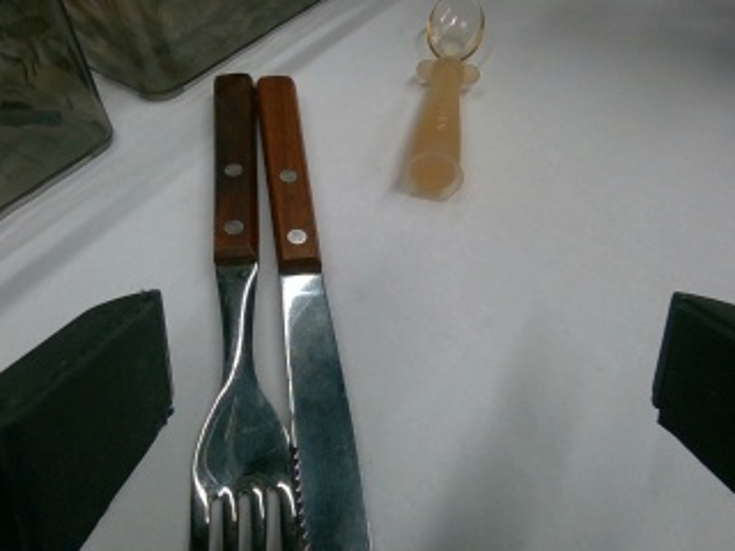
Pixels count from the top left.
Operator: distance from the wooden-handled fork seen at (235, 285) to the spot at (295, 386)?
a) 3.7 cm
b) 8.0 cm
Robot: a
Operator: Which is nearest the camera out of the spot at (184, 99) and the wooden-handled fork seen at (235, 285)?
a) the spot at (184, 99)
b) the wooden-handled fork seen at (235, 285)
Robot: b
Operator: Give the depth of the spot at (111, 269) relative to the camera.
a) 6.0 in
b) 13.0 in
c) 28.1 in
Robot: a
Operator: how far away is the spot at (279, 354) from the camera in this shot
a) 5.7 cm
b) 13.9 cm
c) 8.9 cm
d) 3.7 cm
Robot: b
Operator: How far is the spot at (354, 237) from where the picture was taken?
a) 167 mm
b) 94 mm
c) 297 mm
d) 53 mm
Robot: a
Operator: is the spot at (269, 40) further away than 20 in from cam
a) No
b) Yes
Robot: a
